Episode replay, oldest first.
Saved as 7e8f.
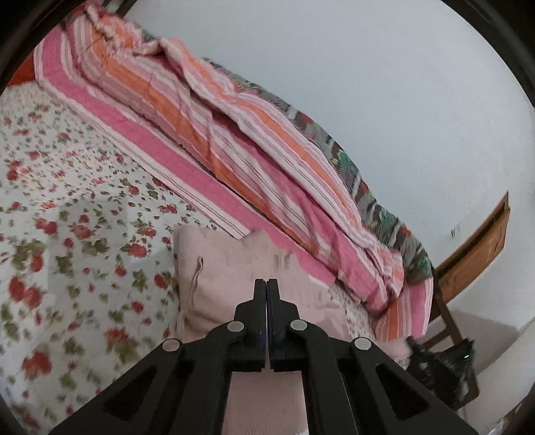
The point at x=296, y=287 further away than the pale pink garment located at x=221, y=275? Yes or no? Yes
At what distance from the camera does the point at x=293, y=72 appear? 50.7 centimeters
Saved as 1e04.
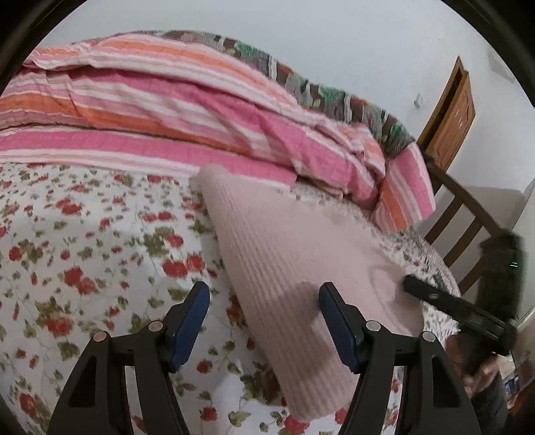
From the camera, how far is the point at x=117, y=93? 21.5 centimeters
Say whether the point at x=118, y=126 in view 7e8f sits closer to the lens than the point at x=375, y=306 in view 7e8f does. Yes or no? Yes
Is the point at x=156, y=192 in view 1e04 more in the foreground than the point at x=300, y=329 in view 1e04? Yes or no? No
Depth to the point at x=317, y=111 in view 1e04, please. 50.4 centimeters
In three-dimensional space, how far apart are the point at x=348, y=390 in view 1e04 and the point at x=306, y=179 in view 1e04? 52.9 centimeters
